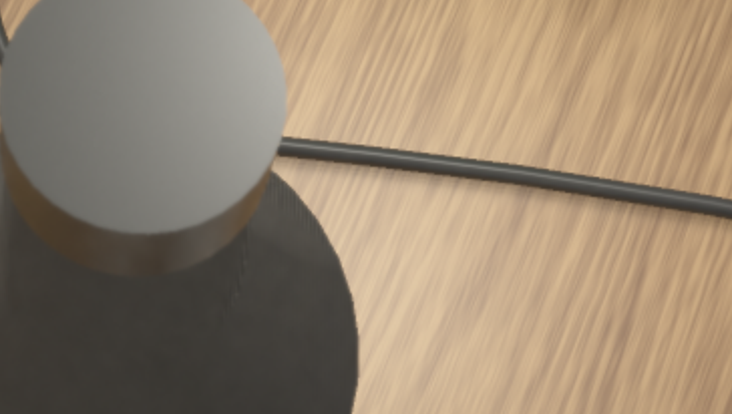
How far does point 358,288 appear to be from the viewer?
55.4 centimetres

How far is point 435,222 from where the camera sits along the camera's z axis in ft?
1.842

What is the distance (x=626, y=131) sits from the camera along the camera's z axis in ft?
1.886

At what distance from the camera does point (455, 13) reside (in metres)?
0.578

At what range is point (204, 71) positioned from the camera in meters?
0.245

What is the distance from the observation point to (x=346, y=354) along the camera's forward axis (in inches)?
13.81

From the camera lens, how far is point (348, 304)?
1.169 ft

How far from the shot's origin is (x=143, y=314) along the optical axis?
273 mm
